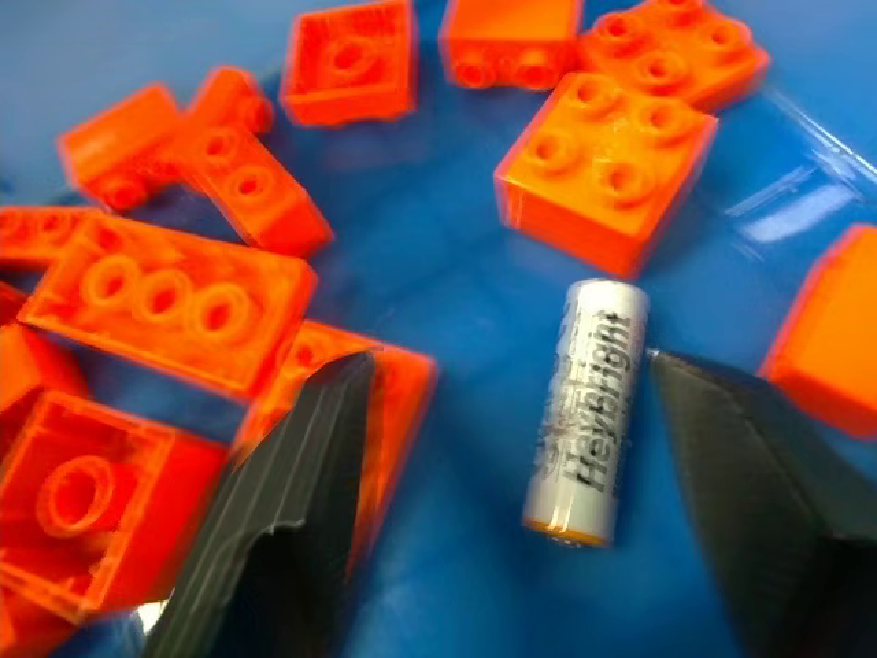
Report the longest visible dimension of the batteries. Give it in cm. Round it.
5 centimeters
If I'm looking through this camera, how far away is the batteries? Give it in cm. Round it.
10 centimeters
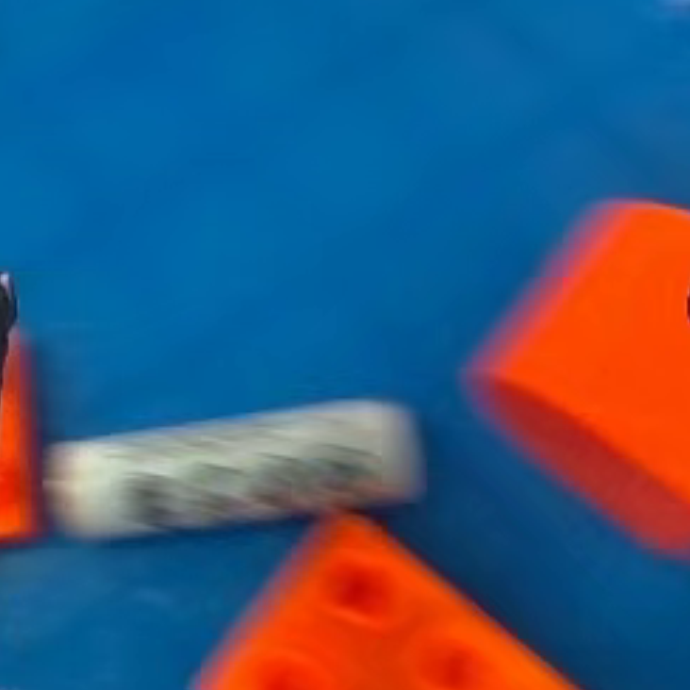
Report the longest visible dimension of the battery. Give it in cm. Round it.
5 centimeters
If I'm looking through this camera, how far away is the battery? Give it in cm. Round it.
14 centimeters
